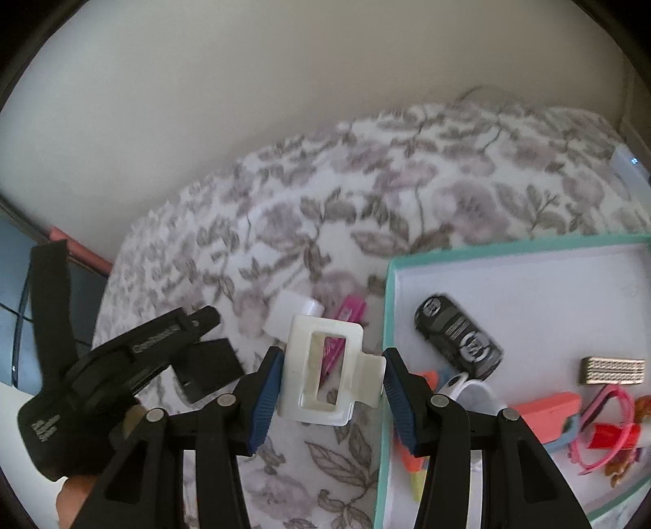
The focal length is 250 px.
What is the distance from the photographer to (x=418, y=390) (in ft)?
0.27

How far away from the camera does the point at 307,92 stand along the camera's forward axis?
31.4cm

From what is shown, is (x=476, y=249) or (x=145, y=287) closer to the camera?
(x=476, y=249)

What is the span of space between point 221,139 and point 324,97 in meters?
0.23

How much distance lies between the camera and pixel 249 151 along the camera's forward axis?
17.02 inches

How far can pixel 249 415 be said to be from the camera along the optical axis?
70mm

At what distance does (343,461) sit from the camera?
16.9 cm

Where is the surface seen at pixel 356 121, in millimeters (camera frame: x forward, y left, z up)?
(320, -40, 253)

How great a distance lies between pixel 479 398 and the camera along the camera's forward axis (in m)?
0.13

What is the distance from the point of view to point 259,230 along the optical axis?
0.30 metres

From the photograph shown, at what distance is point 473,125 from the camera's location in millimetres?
233

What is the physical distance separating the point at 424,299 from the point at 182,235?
429 mm

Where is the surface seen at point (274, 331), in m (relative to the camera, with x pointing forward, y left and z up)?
(0.211, 0.048, -0.039)

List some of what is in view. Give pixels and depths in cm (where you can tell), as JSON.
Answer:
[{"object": "silver clip", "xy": [612, 370]}, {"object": "teal box", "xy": [387, 293], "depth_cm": 17.6}, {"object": "white charger", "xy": [291, 313]}, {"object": "black toy car", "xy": [456, 338], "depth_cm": 14.5}]

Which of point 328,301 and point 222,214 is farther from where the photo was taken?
point 222,214

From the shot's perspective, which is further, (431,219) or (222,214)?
(222,214)

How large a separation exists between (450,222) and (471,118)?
0.18 meters

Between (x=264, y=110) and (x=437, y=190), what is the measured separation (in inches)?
13.18
